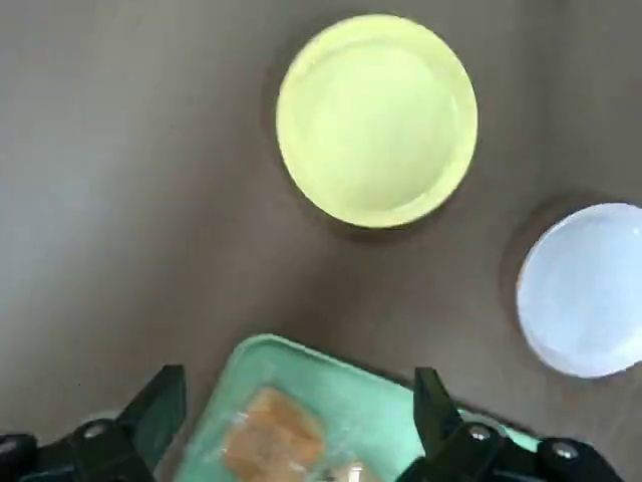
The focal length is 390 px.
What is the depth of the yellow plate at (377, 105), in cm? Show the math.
Physical span ~ 18.6 cm
Edges: (330, 27), (423, 214)
Span in the image = sqrt((423 - 330)**2 + (214 - 27)**2) = 209 px
Depth = focal length * physical span / span in the image = 390 * 18.6 / 209 = 34.7 cm
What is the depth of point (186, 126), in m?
0.351
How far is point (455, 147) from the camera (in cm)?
37.1
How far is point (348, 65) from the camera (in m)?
0.354
